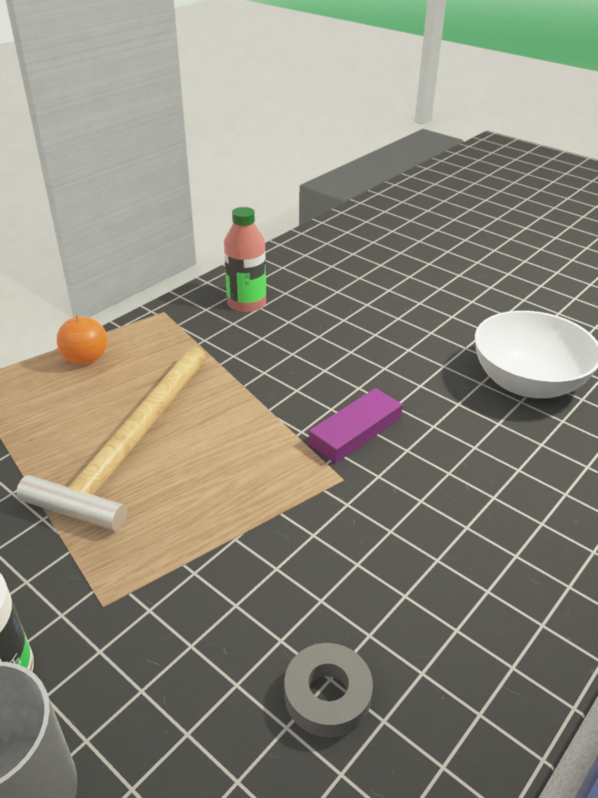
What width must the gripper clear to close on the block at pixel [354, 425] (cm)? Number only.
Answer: 4.7
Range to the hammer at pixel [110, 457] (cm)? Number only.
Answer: 76.8
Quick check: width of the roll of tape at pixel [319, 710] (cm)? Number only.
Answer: 6.7
